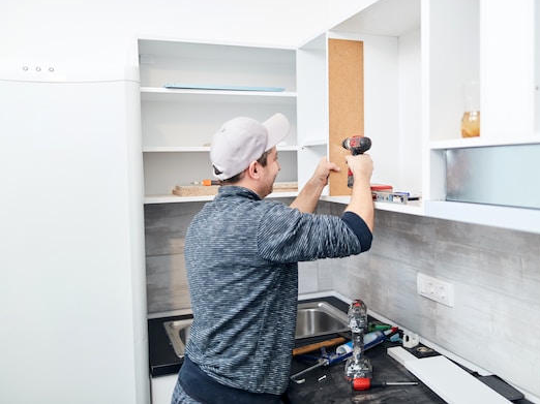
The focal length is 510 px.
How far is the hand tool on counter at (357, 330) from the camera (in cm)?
174.7
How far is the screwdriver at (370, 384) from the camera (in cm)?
164.9
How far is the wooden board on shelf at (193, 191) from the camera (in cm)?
226.6
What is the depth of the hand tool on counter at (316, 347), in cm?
198.3
